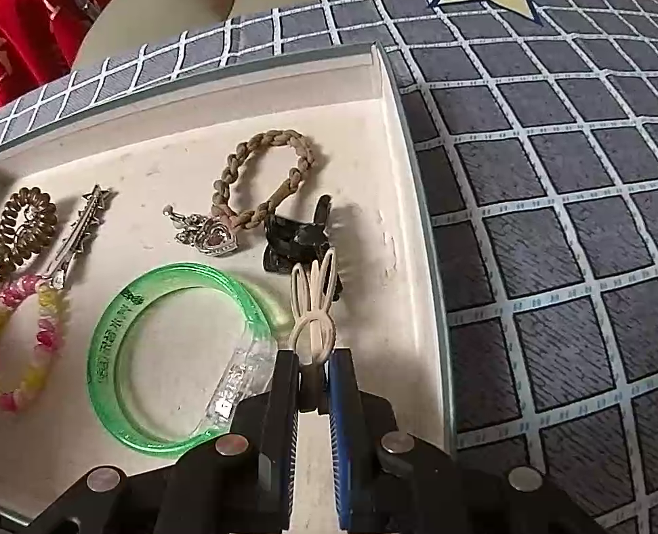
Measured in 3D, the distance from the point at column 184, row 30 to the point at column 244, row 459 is 546 millimetres.
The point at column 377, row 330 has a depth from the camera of 146 millimetres.
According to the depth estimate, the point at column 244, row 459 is 72 millimetres from the camera.
